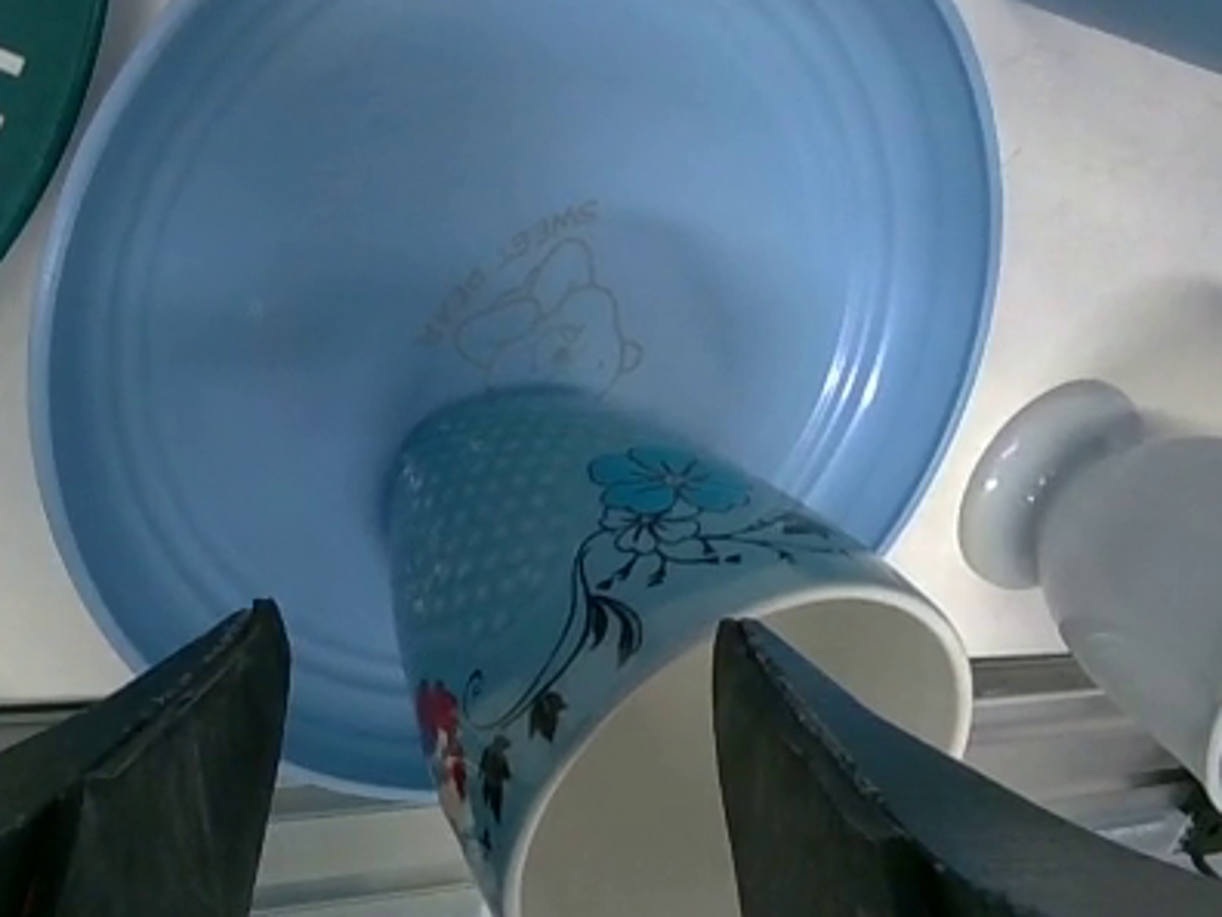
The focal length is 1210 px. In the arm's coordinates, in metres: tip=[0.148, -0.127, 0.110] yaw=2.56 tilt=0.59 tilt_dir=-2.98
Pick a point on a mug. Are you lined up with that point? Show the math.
Mug: pixel (572, 548)
Going straight down, the gripper lands at: (284, 360)
Offset right in the picture ≈ 0.024 m
Offset up in the picture ≈ -0.007 m
Picture right, in the arm's axes = (cos(yaw), sin(yaw)) = (cos(2.56), sin(2.56)) = (-0.836, 0.549)
Picture up, in the arm's axes = (-sin(yaw), cos(yaw)) = (-0.549, -0.836)
Move = offset right × picture right + offset up × picture up = 0.024 × (-0.836, 0.549) + (-0.007) × (-0.549, -0.836) = (-0.016, 0.019) m
Target = tip + move = (0.148, -0.127) + (-0.016, 0.019) = (0.132, -0.108) m
Distance to move = √((-0.016)² + 0.019²) = 0.025 m
Lined up (within 0.02 m)? 0.025 ≥ 0.02, so no
